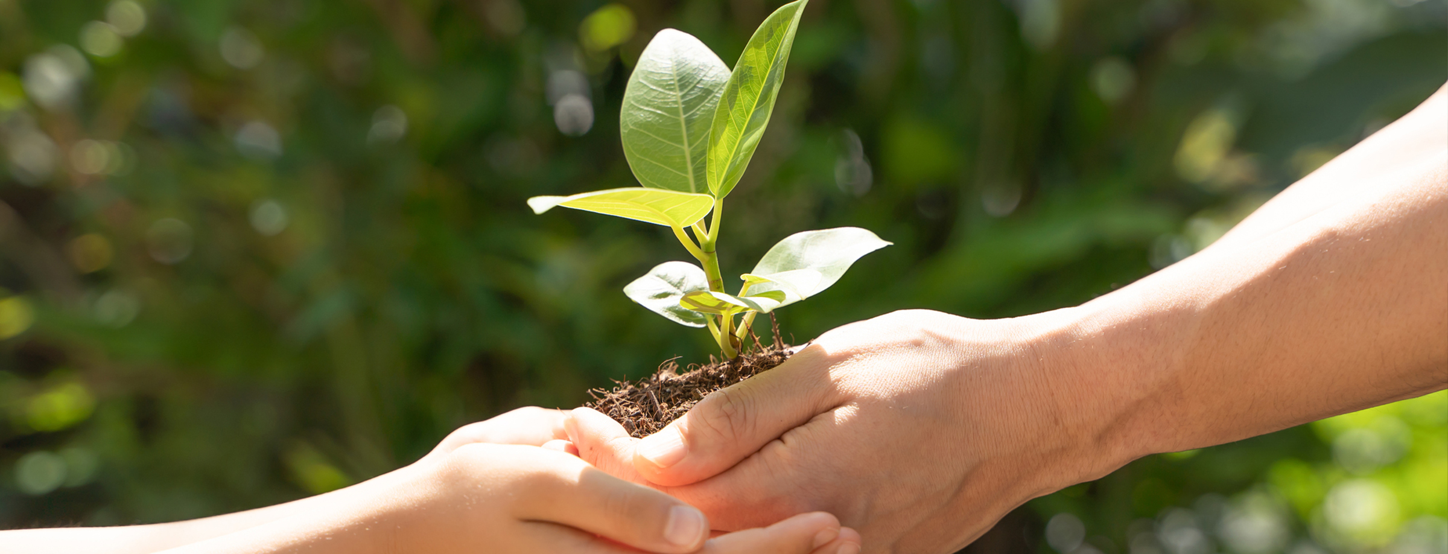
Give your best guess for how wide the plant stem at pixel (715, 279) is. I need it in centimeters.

0.5

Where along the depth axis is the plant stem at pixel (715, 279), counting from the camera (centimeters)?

30.9

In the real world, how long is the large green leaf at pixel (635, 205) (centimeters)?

5.2

